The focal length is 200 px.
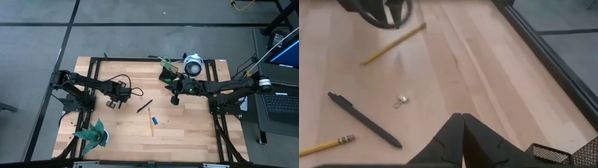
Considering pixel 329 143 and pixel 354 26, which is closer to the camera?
pixel 329 143

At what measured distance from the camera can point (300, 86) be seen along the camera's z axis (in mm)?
315

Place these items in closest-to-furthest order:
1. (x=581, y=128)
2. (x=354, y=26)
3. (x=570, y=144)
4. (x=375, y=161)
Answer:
(x=375, y=161) < (x=570, y=144) < (x=581, y=128) < (x=354, y=26)

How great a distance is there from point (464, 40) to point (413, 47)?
0.119 meters

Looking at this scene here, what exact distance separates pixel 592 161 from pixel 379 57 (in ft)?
1.176

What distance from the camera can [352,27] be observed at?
0.436 m

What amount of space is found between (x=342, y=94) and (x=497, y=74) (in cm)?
27.8

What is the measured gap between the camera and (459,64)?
0.407m

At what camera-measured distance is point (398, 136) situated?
0.285 meters

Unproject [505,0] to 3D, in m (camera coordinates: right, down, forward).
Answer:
(0.160, -0.234, 0.585)

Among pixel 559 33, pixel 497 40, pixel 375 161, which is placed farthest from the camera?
pixel 559 33

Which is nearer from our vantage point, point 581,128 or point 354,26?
point 581,128

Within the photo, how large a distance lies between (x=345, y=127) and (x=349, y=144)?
26 mm

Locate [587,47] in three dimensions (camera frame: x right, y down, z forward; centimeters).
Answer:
(139.6, -36.5, 207.7)

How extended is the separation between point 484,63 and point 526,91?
0.326 feet

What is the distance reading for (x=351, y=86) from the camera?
33.1 centimetres

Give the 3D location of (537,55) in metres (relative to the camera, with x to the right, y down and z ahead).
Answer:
(0.199, -0.063, 0.461)

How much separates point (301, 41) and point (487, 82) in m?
0.359

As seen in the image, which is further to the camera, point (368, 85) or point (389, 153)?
point (368, 85)

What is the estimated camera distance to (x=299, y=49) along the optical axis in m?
0.369

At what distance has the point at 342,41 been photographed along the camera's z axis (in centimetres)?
40.0

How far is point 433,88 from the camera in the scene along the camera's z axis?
35.4cm

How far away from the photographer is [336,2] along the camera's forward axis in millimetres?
493
